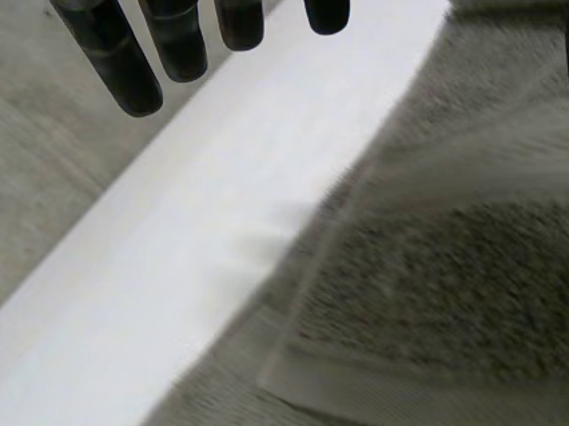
Tell me if the spot at (91, 231) is farther away than the spot at (214, 42).
A) Yes B) No
Answer:
B)
What is the distance between the camera and the spot at (20, 172)?
A) 18.2 centimeters B) 26.0 centimeters C) 37.2 centimeters D) 53.2 centimeters
Answer:
D)
How far is the spot at (91, 261) to the spot at (86, 219)?
A) 6.6 centimeters B) 9.9 centimeters
Answer:
B)
